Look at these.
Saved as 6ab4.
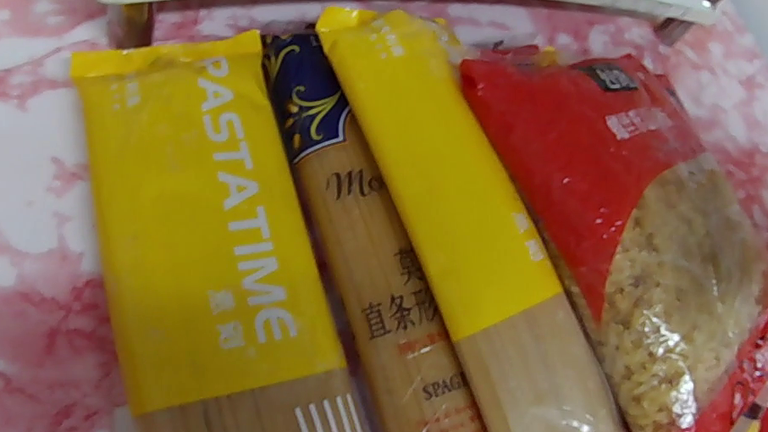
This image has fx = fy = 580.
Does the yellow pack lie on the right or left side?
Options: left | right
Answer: left
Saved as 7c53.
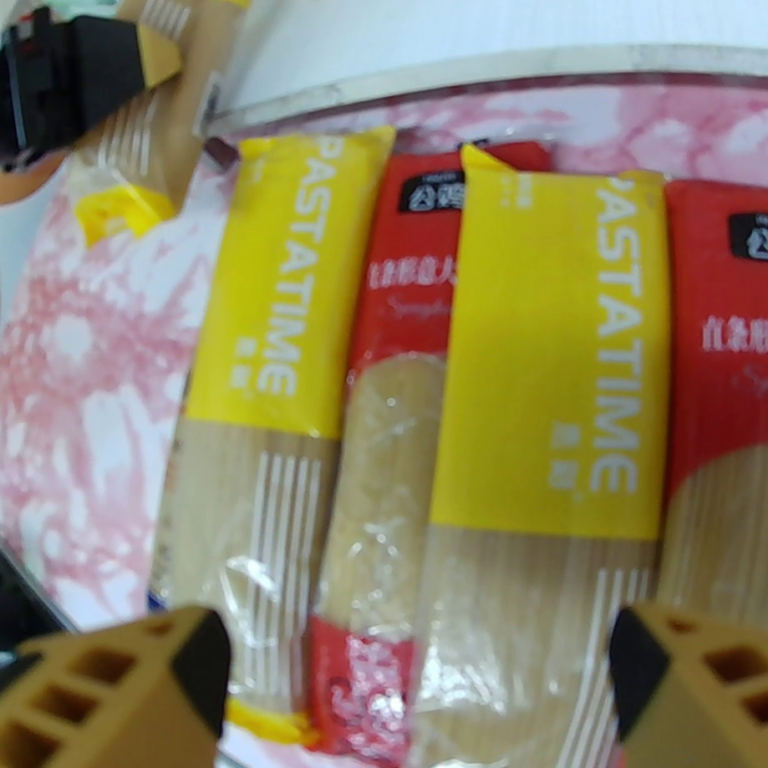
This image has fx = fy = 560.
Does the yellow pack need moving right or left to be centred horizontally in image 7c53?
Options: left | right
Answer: left
